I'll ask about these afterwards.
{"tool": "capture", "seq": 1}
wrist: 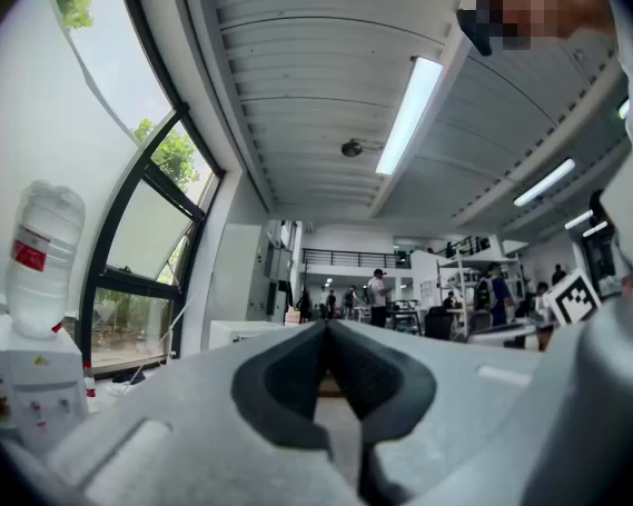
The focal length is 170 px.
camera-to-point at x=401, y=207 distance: 2.75 m.
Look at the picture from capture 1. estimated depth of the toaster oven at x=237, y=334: 0.77 m.
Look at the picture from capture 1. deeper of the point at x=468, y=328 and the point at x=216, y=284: The point at x=468, y=328.
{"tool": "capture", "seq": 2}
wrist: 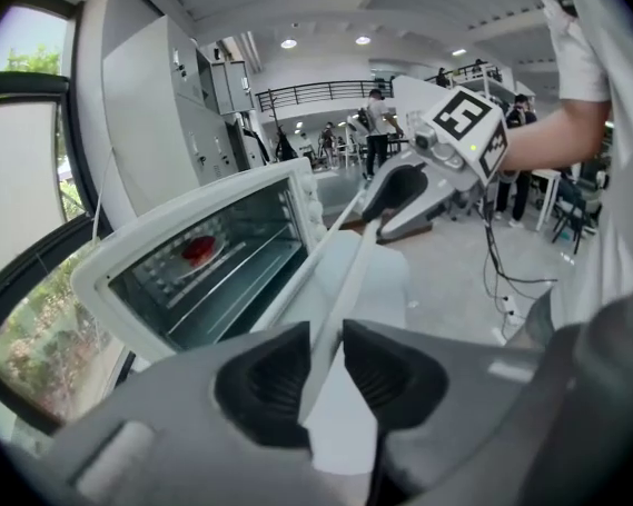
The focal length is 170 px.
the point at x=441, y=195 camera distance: 0.15 m.
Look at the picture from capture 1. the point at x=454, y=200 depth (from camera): 2.31 m.
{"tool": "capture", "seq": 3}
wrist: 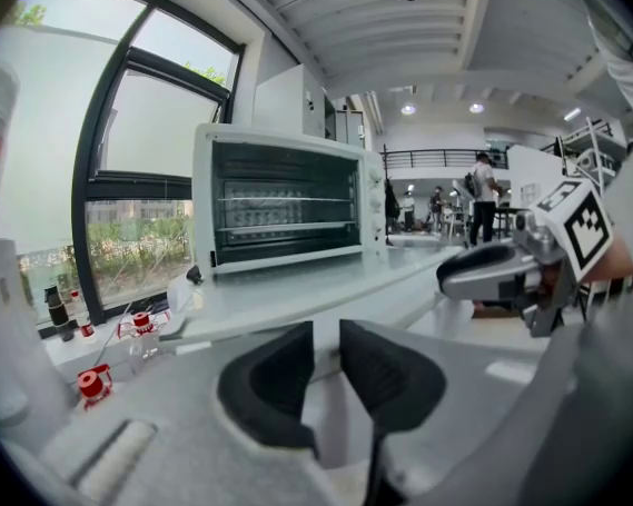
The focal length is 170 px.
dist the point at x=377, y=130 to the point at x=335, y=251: 7.36 m.
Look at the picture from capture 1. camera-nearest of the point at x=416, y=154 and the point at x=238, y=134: The point at x=238, y=134.
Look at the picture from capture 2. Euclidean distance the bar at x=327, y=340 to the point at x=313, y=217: 0.31 m.
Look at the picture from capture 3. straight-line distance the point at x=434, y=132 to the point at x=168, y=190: 7.51 m.
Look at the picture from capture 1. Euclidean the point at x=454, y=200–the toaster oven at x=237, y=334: 3.44 m.
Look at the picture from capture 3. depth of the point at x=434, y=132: 4.44 m.
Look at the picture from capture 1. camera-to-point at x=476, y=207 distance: 2.16 m.
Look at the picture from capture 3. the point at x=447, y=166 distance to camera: 4.75 m.
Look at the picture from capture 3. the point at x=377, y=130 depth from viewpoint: 5.39 m.
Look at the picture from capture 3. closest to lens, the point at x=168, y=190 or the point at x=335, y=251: The point at x=335, y=251.
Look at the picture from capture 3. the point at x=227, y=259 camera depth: 0.27 m.
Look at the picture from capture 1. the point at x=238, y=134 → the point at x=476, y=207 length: 3.70 m.
